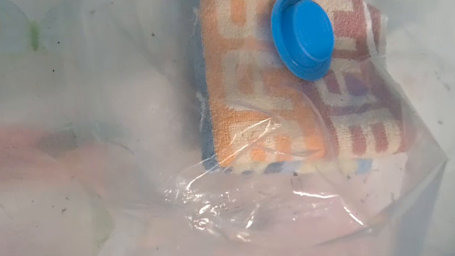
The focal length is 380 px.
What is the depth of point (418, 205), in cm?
29.7
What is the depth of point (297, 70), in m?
0.236
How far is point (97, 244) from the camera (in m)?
0.212
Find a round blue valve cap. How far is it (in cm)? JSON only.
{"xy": [300, 18], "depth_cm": 23.4}
